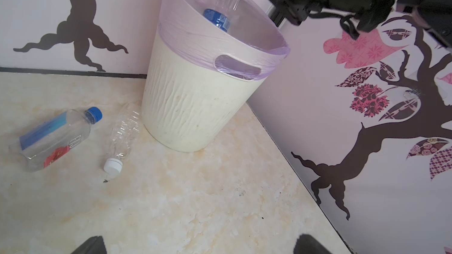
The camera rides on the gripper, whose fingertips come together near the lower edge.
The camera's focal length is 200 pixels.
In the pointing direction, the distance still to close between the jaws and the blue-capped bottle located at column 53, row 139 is 11 inches.
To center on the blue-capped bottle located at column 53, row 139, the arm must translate left.
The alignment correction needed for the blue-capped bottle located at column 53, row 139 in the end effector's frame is 11 inches to the left and 4 inches down.
